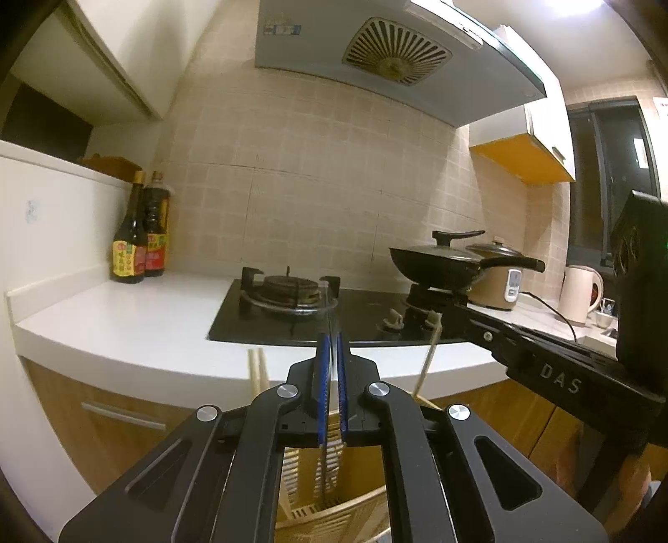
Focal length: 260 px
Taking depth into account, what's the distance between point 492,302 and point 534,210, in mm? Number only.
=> 756
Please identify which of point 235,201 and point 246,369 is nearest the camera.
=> point 246,369
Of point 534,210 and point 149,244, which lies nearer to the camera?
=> point 149,244
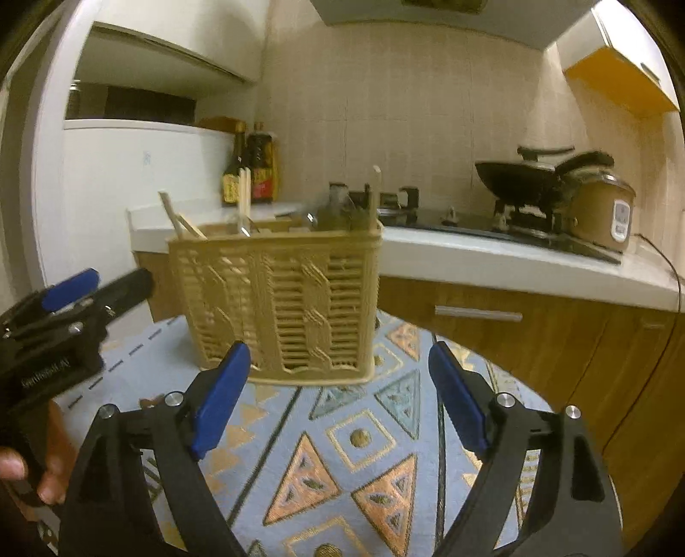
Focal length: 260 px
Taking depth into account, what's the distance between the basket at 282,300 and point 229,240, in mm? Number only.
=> 62
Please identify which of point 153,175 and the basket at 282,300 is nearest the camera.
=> basket at 282,300
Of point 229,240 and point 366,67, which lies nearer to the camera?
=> point 229,240
